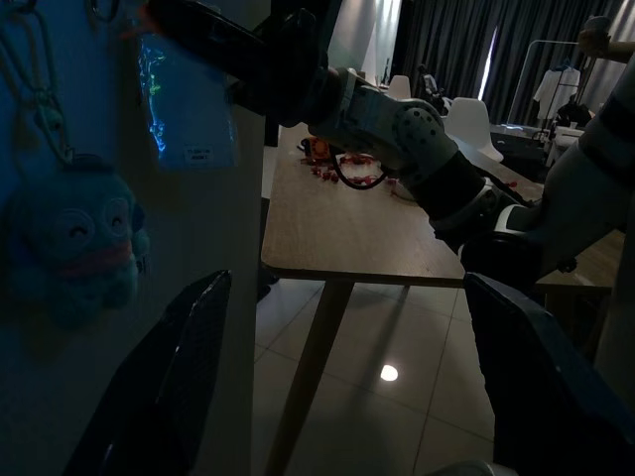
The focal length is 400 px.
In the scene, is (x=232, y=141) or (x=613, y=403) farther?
(x=232, y=141)

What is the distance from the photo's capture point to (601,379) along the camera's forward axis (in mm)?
68

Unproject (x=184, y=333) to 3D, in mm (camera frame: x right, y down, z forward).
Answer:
(-26, 18, 76)

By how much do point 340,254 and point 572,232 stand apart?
318mm

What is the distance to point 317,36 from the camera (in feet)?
0.924

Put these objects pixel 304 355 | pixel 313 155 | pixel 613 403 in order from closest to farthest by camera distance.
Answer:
pixel 613 403, pixel 304 355, pixel 313 155

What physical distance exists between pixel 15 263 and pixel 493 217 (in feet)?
1.161

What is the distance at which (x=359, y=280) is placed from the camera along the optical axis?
0.550 metres

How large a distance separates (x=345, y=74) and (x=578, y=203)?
213 millimetres

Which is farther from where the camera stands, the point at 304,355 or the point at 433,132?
the point at 304,355

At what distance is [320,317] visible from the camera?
685 millimetres

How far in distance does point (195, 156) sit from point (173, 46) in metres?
0.076

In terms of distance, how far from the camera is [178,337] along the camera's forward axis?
0.075 metres

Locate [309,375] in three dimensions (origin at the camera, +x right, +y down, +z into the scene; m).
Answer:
(-0.017, 0.252, 0.728)

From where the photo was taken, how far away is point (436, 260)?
606 mm

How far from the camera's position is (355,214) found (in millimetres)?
728

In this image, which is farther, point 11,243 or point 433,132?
point 433,132

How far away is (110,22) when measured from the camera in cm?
24.6

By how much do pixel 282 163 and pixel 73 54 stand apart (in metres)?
0.730

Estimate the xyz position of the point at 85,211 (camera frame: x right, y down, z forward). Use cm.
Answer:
(-13.0, -1.5, 21.8)

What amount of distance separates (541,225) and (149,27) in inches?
13.13

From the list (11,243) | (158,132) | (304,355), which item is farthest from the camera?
(304,355)

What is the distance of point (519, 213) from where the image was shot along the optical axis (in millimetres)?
339
